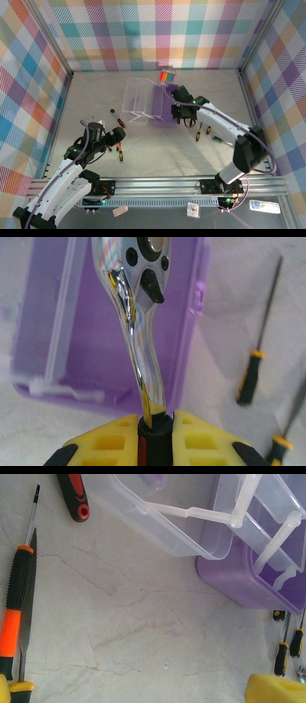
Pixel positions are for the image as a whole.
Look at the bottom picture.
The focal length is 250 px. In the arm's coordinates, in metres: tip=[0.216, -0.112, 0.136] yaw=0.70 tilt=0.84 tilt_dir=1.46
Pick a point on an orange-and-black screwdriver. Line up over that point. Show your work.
Orange-and-black screwdriver: at (14, 608)
Spot straight below the gripper: (28, 653)
Gap right in the picture ≈ -0.012 m
Gap up in the picture ≈ 0.032 m
Picture right, in the arm's axes = (cos(yaw), sin(yaw)) = (cos(0.70), sin(0.70)) = (0.765, 0.644)
Picture up, in the arm's axes = (-sin(yaw), cos(yaw)) = (-0.644, 0.765)
Move = gap right × picture right + gap up × picture up = -0.012 × (0.765, 0.644) + 0.032 × (-0.644, 0.765) = (-0.030, 0.017) m
Goal = tip + move = (0.216, -0.112) + (-0.030, 0.017) = (0.186, -0.095) m
Distance to move = √((-0.030)² + 0.017²) = 0.034 m
Already lined up (within 0.02 m)? 0.034 ≥ 0.02, so no
